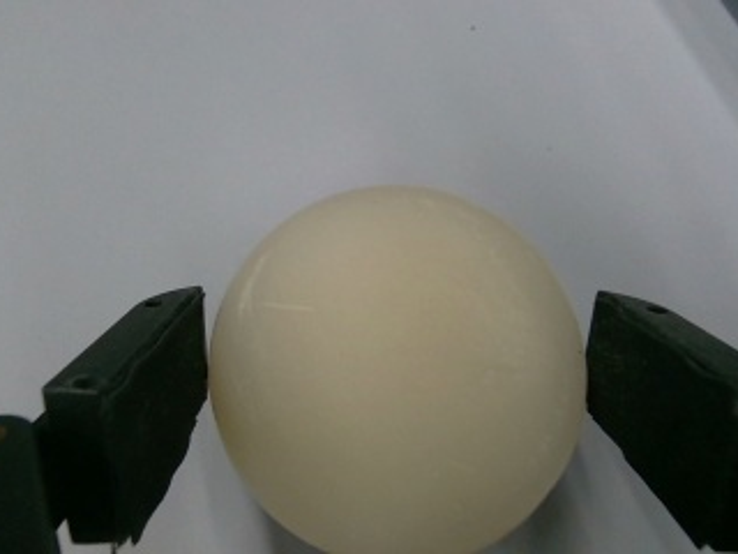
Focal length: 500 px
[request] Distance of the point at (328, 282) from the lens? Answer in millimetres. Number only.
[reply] 93
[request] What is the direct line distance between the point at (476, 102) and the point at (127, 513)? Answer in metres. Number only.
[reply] 0.124
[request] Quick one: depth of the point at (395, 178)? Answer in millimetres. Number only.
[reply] 131
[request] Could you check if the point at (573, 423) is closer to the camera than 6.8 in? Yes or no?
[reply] yes
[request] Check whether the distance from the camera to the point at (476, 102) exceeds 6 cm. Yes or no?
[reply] yes
